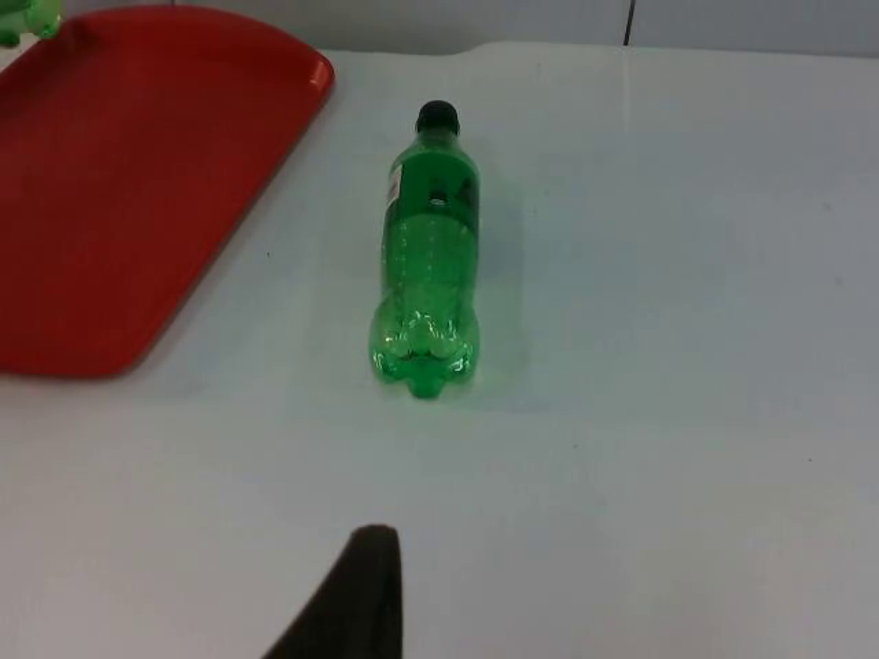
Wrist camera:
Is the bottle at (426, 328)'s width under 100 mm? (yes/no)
yes
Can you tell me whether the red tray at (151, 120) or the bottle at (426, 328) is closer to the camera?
bottle
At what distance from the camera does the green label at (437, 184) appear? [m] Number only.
0.513
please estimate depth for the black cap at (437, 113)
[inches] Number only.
23.4
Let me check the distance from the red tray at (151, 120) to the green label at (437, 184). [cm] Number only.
27.5
